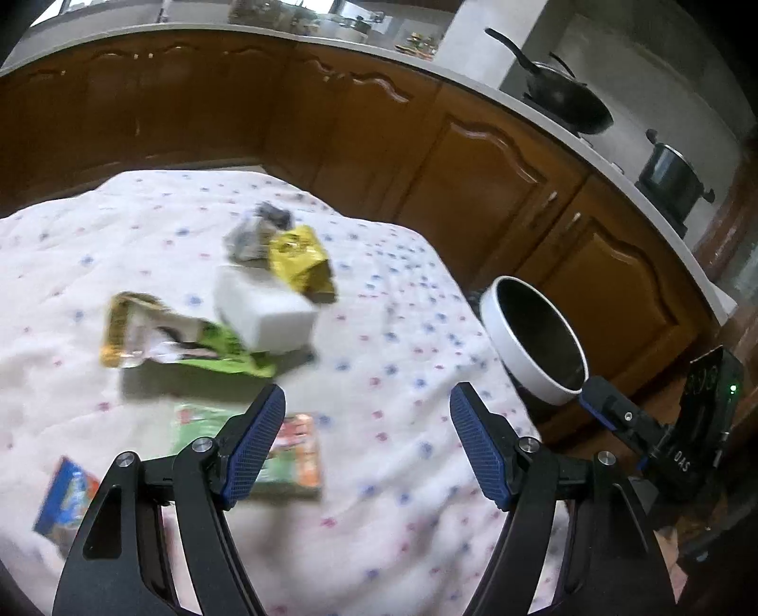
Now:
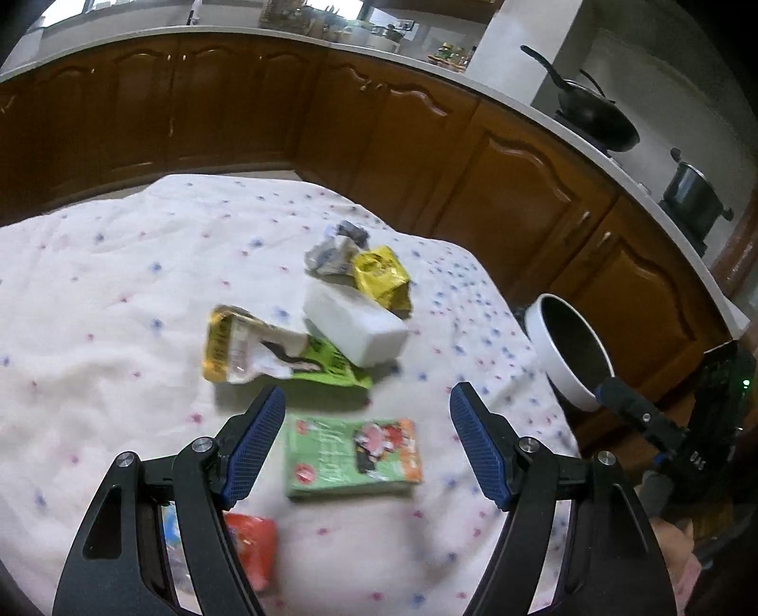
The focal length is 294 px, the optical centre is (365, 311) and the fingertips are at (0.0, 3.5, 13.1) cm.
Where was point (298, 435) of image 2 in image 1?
[179, 426]
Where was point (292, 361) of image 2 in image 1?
[188, 347]
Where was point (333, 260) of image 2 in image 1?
[250, 243]
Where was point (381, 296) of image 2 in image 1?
[296, 278]
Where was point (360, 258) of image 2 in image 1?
[277, 239]
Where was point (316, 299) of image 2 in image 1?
[220, 282]
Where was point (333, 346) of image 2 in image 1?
[229, 331]
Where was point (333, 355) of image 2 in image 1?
[228, 341]
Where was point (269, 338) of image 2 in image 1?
[164, 323]
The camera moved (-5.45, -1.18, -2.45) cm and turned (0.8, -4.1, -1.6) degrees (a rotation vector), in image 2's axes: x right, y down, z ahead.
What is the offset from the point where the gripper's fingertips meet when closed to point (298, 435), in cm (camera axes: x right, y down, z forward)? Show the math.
In image 1: (179, 426)
Lens distortion: too large to triangulate
Depth ≈ 16.0 cm
Right of the camera ≈ -3.9 cm
Down from the camera ≈ 7.4 cm
From the fingertips = (right, down, depth) − fingertips = (-3.9, 7.4, 16.0) − (0.0, 3.5, 13.1) = (-3.9, 3.9, 2.9) cm
Between the fingers? no
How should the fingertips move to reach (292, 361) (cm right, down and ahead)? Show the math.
In image 1: (188, 347)
Lens distortion: too large to triangulate
Depth ≈ 19.6 cm
Right of the camera = (x − centre x) × depth / focal length = (292 − 365) × 19.6 / 294 = -4.9 cm
Down from the camera = (y − centre y) × depth / focal length = (361 − 311) × 19.6 / 294 = 3.3 cm
From the fingertips = (right, down, depth) − fingertips = (-4.9, 3.3, 19.6) − (0.0, 3.5, 13.1) = (-4.9, -0.2, 6.5) cm
Between the fingers? no
